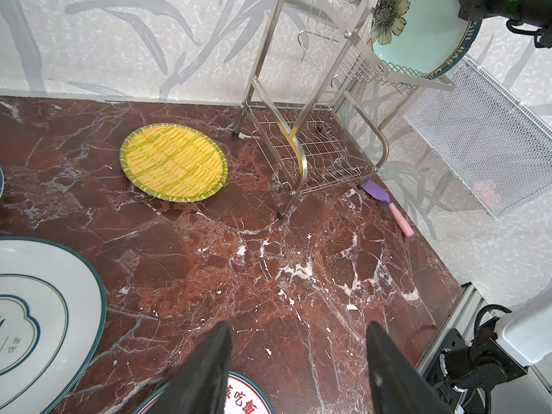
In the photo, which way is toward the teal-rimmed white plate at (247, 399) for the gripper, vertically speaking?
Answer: down
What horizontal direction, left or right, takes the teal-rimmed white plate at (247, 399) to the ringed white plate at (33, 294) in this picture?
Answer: left
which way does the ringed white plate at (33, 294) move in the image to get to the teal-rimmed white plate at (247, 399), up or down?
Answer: down
